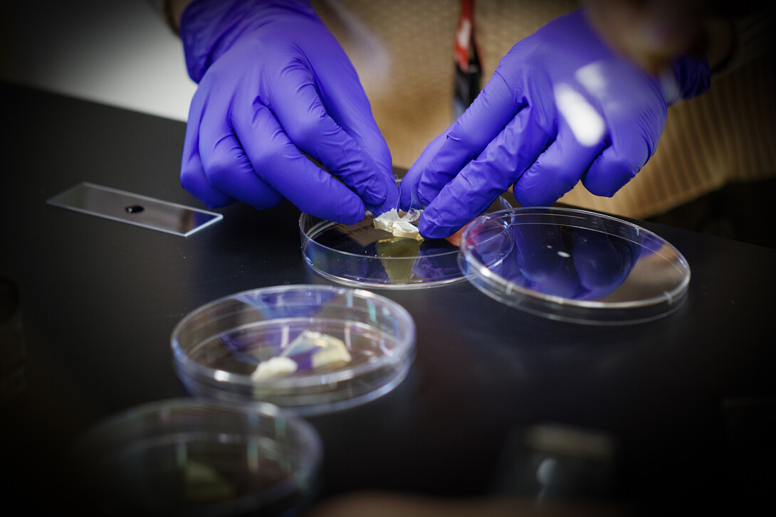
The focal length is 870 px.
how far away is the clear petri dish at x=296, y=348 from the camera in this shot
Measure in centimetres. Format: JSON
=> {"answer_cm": 32.4}
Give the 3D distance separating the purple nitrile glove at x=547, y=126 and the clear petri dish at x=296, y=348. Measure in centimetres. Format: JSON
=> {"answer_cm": 17.1}
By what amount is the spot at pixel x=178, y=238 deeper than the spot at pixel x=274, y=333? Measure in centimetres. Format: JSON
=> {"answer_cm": 8.2}
